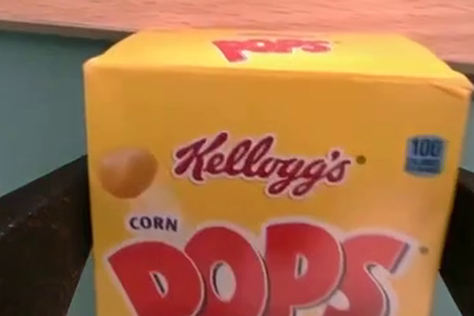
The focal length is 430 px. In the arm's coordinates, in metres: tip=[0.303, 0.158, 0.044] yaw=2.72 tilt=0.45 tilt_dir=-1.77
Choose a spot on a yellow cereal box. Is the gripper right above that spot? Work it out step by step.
Yellow cereal box: at (274, 197)
Going straight down, the gripper lands at: (268, 180)
Gap right in the picture ≈ 0.002 m
Gap up in the picture ≈ -0.001 m
Picture right, in the arm's axes = (cos(yaw), sin(yaw)) = (cos(2.72), sin(2.72)) = (-0.912, 0.409)
Picture up, in the arm's axes = (-sin(yaw), cos(yaw)) = (-0.409, -0.912)
Move = gap right × picture right + gap up × picture up = 0.002 × (-0.912, 0.409) + (-0.001) × (-0.409, -0.912) = (-0.001, 0.002) m
Target = tip + move = (0.303, 0.158) + (-0.001, 0.002) = (0.302, 0.160) m
Length of the move = √((-0.001)² + 0.002²) = 0.002 m
Lined up (within 0.02 m)? 0.002 < 0.02, so yes
